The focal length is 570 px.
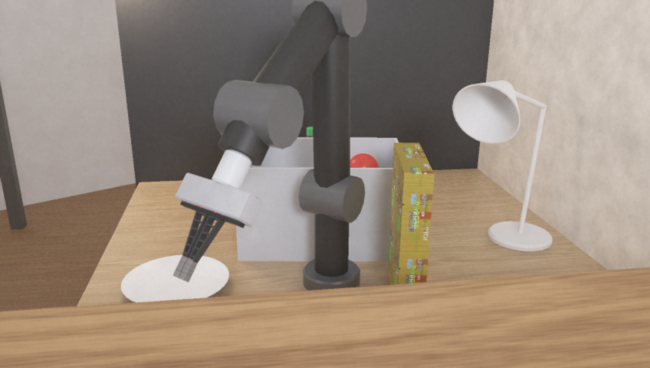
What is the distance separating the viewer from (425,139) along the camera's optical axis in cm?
187.2

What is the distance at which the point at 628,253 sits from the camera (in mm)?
1177

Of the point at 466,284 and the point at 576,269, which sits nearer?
the point at 466,284

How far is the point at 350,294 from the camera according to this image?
2.122 ft

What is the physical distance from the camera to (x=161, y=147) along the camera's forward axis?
175.7 cm

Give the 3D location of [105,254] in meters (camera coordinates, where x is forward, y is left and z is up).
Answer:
(1.311, 0.508, -0.162)

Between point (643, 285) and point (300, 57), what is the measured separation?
0.565m

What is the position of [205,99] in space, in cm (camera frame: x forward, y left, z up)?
(172.7, 36.3, 25.8)

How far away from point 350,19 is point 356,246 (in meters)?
0.521

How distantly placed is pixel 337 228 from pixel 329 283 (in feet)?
0.368

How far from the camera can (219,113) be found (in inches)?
32.51

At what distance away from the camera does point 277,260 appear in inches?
50.42

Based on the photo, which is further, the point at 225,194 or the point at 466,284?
the point at 225,194

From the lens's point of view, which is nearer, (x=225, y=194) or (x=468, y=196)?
(x=225, y=194)

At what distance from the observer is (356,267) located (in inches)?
46.52

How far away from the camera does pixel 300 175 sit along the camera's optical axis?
1213mm

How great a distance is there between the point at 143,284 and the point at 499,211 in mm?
952
